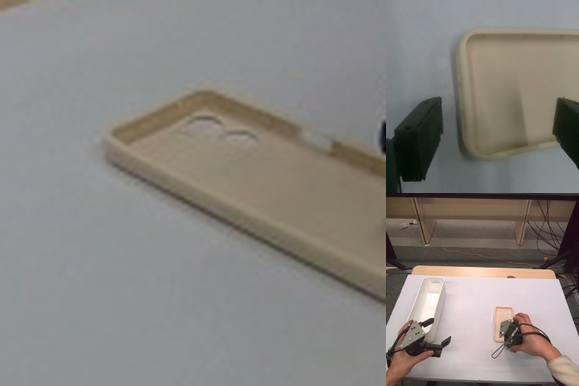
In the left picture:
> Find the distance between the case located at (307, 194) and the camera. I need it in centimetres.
36.6
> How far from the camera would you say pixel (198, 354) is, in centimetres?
27.1
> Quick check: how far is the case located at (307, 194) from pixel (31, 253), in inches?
5.0
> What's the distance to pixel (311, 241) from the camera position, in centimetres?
32.1
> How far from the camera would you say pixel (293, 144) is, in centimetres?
40.5
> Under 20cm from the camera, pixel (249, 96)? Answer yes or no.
No
